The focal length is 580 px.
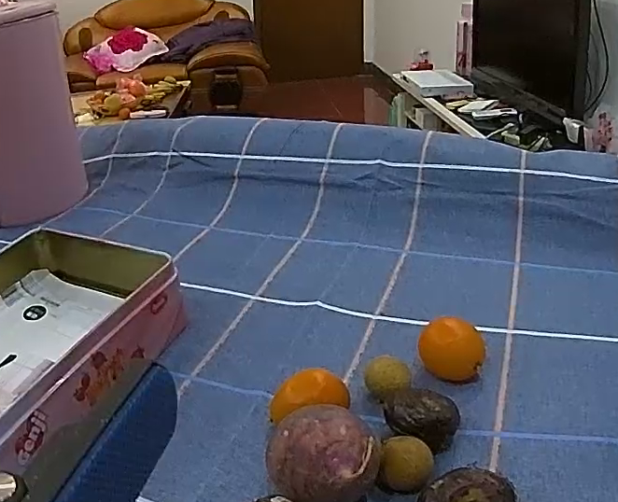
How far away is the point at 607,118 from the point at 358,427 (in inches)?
61.19

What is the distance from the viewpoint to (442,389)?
0.31 meters

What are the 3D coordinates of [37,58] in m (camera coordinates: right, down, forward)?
(-0.281, -0.183, 0.510)

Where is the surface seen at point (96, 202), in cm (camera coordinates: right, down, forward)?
(-22.9, -4.7, 58.4)

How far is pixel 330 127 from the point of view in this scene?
0.55 m

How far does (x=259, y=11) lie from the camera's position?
13.898 ft

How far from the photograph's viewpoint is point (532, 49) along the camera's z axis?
5.577 ft

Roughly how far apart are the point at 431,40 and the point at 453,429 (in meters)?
3.17

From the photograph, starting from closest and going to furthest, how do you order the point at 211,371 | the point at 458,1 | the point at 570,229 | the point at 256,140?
the point at 211,371
the point at 570,229
the point at 256,140
the point at 458,1

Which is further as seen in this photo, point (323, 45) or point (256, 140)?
point (323, 45)

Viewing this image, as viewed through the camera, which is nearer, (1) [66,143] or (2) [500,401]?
(2) [500,401]

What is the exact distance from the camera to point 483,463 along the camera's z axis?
26.2 cm

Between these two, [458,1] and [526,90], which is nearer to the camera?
[526,90]

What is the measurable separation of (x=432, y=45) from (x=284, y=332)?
3.08m

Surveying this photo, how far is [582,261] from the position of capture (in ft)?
1.37

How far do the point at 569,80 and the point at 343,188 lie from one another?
1.34m

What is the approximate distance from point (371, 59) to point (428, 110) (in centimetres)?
253.9

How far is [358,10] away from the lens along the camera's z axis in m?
4.35

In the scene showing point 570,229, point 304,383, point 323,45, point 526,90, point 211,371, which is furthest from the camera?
point 323,45

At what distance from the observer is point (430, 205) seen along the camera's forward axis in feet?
1.58

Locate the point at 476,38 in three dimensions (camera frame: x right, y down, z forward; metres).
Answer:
(0.656, -0.851, 2.114)

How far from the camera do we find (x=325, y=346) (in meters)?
0.36

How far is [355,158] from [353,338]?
0.21 meters
